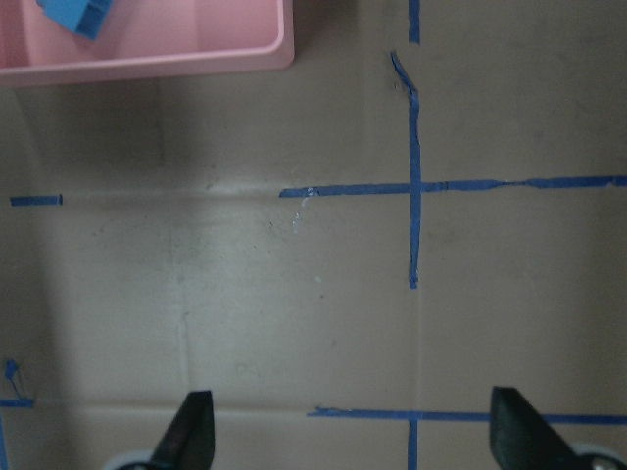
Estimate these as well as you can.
Which one, up or down in the camera frame, makes the tool point straight at the blue block at (83, 17)? -> The gripper should go up.
I need to line up with the blue block at (83, 17). How far sideways? -> Roughly 22.7 cm left for the blue block at (83, 17).
How much does the wrist need to advance for the fingertips to be even with the blue block at (83, 17)? -> Approximately 27.8 cm.
